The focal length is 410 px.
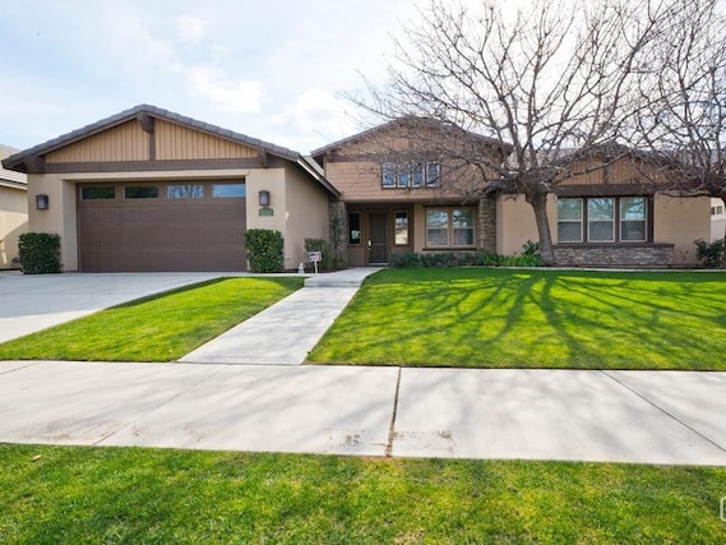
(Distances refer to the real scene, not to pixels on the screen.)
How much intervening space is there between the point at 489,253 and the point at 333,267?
5947 mm

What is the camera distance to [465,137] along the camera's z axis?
42.0 feet

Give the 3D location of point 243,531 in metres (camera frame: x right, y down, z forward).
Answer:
(-0.51, 1.10, 1.77)

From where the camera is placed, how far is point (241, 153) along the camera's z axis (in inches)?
470

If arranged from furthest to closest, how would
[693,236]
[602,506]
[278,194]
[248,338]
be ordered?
1. [693,236]
2. [278,194]
3. [248,338]
4. [602,506]

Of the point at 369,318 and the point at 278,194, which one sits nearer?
the point at 369,318

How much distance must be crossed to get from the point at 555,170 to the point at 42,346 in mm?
12442

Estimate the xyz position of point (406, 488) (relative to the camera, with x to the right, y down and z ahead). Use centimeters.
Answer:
(22, 107, 205)

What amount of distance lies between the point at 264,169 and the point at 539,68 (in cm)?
833

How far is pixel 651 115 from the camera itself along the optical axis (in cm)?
1159

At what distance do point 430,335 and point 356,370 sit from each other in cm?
148

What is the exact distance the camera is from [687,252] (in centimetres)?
1469

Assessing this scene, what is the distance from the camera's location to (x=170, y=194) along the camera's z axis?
41.5ft

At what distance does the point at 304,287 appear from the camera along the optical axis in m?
9.31

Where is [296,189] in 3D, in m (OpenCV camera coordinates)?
(-2.03, -2.56, 12.82)

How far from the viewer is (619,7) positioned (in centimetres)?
1092

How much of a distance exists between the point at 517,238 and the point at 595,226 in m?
2.96

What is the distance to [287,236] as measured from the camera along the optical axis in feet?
39.1

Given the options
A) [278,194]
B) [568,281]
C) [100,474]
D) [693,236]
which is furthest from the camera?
[693,236]

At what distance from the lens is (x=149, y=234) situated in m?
12.7

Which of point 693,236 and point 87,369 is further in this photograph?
point 693,236

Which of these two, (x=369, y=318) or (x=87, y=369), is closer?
(x=87, y=369)

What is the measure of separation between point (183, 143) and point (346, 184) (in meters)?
6.09
